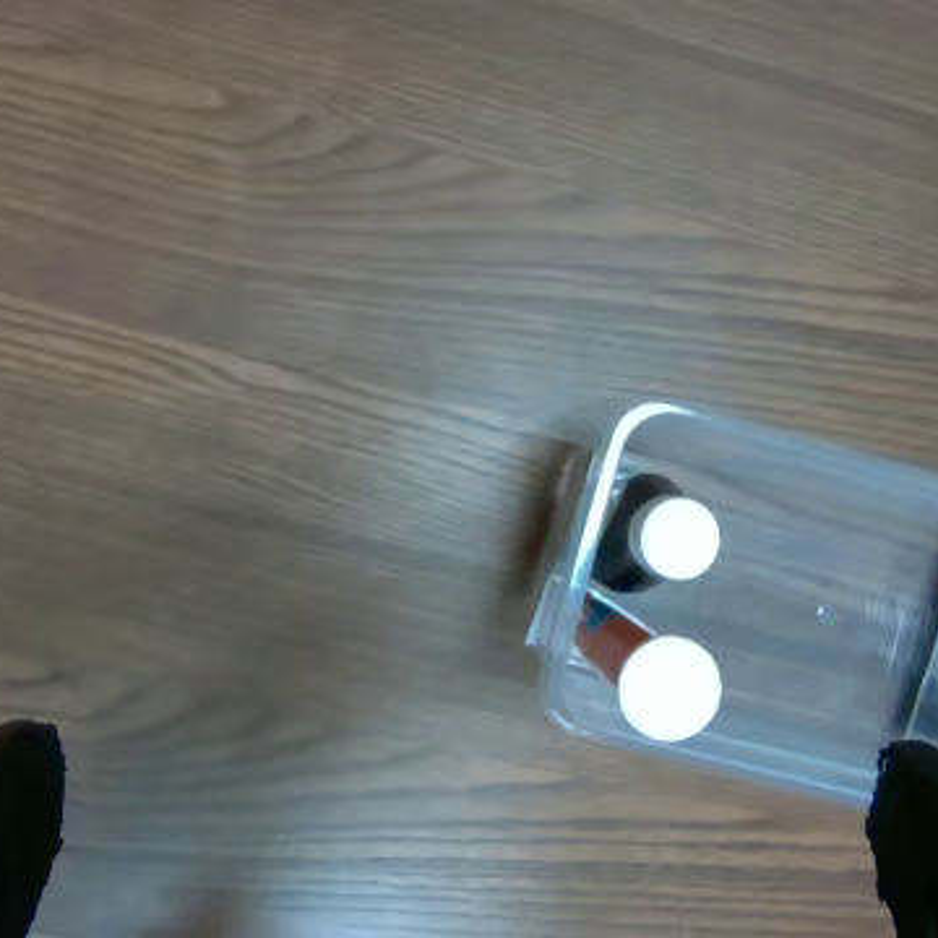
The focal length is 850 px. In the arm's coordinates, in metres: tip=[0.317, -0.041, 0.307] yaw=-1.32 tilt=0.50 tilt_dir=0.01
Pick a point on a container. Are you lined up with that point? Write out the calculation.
Container: pixel (811, 608)
Spot straight below the gripper: (377, 562)
Offset right in the image: about 0.221 m
Offset up in the image: about -0.024 m
Image right, in the arm's axes = (cos(yaw), sin(yaw)) = (cos(-1.32), sin(-1.32)) = (0.248, -0.969)
Image up, in the arm's axes = (-sin(yaw), cos(yaw)) = (0.969, 0.248)
Move = offset right * image right + offset up * image up = 0.221 * (0.248, -0.969) + (-0.024) * (0.969, 0.248) = (0.032, -0.220) m
Target = tip + move = (0.317, -0.041) + (0.032, -0.220) = (0.349, -0.261) m
Length of the move = sqrt(0.032^2 + (-0.220)^2) = 0.222 m
Lined up (within 0.02 m)? 0.222 >= 0.02, so no
